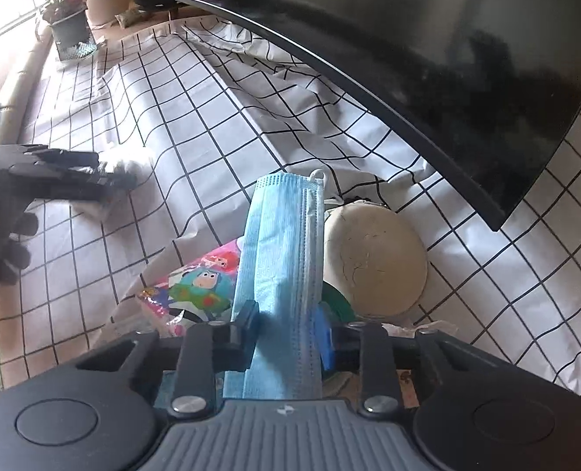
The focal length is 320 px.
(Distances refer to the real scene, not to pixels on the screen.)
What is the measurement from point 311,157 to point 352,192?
0.166 ft

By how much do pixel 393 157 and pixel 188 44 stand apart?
14.48 inches

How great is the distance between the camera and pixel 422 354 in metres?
0.077

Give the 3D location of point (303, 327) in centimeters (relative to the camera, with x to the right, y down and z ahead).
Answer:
(0.6, 4.2, 14.5)

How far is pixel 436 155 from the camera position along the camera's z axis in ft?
0.741

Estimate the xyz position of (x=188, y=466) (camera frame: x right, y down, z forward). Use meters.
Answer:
(-0.016, 0.036, 0.040)

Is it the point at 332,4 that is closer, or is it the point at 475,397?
the point at 475,397

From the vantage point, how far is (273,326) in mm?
146

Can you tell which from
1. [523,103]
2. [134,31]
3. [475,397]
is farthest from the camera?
[134,31]

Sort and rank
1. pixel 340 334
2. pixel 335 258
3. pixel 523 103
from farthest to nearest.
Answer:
1. pixel 335 258
2. pixel 523 103
3. pixel 340 334

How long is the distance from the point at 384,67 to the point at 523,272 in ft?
0.712

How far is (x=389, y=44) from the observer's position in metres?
0.220

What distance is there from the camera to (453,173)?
0.712 feet

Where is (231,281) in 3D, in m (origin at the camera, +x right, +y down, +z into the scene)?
(-0.039, 0.030, 0.212)

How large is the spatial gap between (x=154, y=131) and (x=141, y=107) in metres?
0.069

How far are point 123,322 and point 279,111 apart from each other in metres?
0.283

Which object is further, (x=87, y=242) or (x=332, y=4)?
(x=87, y=242)

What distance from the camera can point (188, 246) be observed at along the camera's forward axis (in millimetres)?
271

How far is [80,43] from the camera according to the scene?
0.550 meters

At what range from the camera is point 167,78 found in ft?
1.305

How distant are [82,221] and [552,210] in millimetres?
476

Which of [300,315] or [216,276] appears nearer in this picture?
[300,315]

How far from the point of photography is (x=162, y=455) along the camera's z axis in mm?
41
